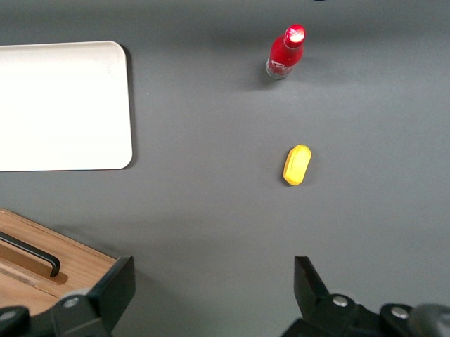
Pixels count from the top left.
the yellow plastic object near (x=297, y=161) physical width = 4.1 cm
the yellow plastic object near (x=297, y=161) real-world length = 8.3 cm
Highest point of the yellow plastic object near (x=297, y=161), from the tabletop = 3.9 cm
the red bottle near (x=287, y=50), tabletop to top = 18.3 cm
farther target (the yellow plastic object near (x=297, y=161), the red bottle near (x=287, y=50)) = The yellow plastic object
